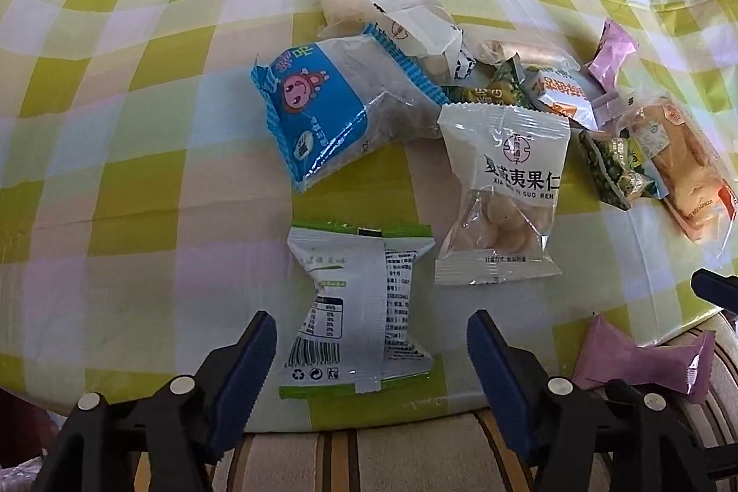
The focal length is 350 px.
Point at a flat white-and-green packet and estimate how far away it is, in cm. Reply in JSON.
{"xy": [360, 306], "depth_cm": 11.1}
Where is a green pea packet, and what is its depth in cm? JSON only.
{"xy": [615, 166], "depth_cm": 15.6}
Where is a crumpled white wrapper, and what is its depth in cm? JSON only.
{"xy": [404, 20], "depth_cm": 13.8}
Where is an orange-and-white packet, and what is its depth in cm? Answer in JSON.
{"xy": [562, 93], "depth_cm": 15.9}
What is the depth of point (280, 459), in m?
0.11
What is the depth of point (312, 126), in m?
0.13
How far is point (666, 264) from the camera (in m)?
0.16
